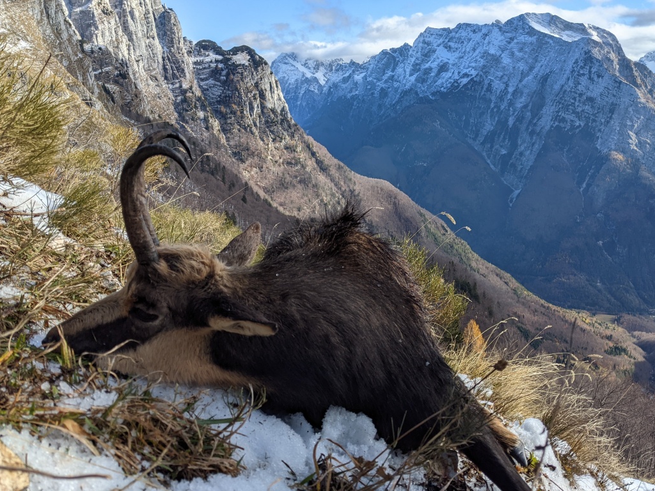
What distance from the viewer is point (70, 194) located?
189 inches

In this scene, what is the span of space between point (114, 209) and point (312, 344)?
388 cm

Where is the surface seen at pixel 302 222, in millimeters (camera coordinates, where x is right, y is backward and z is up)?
(-241, -4354, 229)

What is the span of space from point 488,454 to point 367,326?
3.81 ft

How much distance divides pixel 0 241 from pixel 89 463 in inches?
94.7

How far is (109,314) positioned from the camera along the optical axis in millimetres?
2899

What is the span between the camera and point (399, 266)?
3741 millimetres

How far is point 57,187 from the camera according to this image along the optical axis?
568 cm

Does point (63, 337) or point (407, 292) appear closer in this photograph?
point (63, 337)

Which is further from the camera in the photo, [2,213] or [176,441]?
[2,213]

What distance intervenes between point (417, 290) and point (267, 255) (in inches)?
55.4

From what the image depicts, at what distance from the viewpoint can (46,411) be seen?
2.00m

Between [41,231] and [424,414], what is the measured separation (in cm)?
349

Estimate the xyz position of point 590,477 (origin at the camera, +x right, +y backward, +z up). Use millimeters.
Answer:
(2581, -4328, -2279)

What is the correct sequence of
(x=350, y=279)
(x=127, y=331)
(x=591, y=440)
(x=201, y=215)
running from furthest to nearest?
(x=201, y=215)
(x=591, y=440)
(x=350, y=279)
(x=127, y=331)

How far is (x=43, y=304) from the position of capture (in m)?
2.87

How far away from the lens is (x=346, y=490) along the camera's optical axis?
2388 mm

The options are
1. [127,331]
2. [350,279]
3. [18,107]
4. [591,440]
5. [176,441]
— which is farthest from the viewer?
[591,440]

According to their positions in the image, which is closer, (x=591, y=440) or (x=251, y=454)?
(x=251, y=454)

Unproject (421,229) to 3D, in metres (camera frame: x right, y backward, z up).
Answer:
(1.29, -6.07, 0.22)

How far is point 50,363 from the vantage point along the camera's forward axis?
8.11 ft

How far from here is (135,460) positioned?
2.06 meters

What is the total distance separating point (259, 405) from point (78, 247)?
2.66 metres
